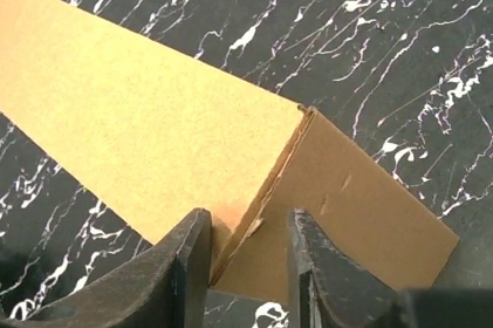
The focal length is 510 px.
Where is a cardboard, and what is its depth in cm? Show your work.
Location: (171, 136)
Edge pixels: (142, 235), (246, 82)
Span in the image = √((246 - 142)² + (235 - 82)²) = 185 px
Physical span ≈ 6.0 cm
Distance = focal length × physical span / span in the image = 510 × 6.0 / 185 = 16.5 cm
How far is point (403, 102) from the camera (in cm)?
33.9
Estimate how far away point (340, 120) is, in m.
0.360
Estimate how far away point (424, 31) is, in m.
0.349
